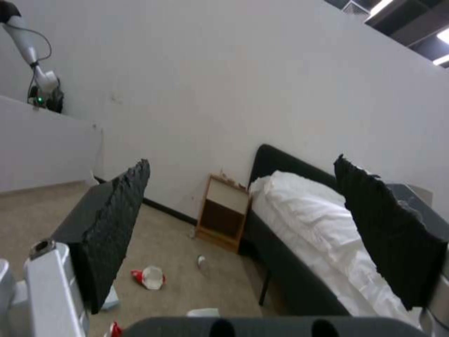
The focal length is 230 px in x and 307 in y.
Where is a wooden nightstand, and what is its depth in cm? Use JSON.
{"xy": [220, 225], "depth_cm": 208.3}
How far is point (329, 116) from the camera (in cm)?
239.7
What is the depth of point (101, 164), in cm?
217.9
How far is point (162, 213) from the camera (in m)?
2.186
